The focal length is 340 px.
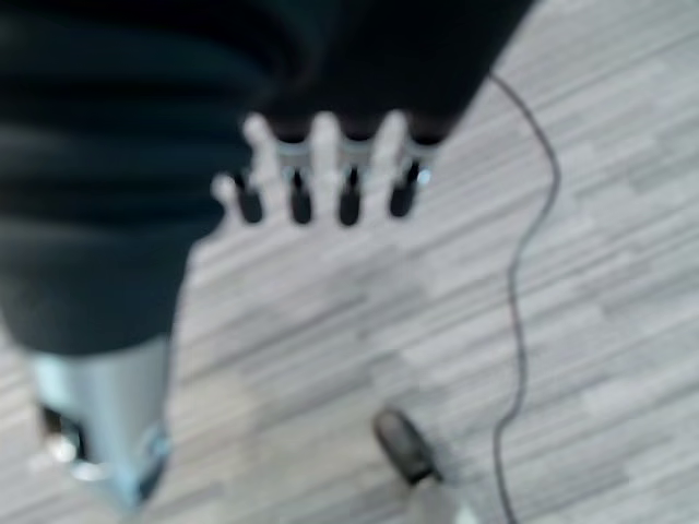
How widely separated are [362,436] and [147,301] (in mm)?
563

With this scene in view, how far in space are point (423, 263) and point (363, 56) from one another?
57.8 cm

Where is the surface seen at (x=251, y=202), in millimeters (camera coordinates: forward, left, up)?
(165, 39, 36)

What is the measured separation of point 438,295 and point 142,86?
60.6 centimetres

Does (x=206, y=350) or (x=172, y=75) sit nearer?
(x=172, y=75)

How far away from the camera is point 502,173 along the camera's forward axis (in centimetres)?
64.1

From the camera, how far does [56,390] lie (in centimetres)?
15.3

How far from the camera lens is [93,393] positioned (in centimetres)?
15.8

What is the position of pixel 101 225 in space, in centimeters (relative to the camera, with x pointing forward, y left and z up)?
(7.4, 4.9, 1.1)

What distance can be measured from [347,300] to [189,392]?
1.234 feet

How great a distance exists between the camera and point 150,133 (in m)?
0.076

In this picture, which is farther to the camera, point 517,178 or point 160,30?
point 517,178

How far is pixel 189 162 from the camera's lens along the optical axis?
83 mm

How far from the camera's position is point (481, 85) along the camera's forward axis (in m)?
0.095

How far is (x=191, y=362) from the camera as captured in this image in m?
0.716

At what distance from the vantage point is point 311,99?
9.6 centimetres

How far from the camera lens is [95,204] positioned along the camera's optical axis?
73 mm

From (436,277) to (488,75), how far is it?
558 millimetres

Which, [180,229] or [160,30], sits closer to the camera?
[160,30]

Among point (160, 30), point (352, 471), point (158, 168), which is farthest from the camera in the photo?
point (352, 471)

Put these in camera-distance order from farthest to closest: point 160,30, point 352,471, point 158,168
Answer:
point 352,471 → point 158,168 → point 160,30

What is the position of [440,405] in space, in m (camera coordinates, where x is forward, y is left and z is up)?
(0.594, -0.185, -0.218)

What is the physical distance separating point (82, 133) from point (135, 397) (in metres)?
0.137
